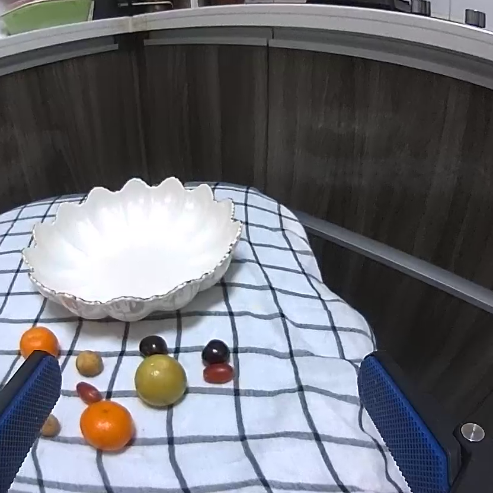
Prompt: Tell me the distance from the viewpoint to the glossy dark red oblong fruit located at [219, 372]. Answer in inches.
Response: Approx. 13.0 inches.

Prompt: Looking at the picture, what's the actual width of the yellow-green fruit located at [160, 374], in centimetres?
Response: Approx. 4.6 centimetres.

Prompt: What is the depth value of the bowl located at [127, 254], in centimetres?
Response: Approx. 51.2 centimetres.

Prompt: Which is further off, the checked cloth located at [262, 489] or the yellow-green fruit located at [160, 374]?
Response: The yellow-green fruit.

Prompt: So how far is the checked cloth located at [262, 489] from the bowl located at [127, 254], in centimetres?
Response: Approx. 36.6 centimetres.

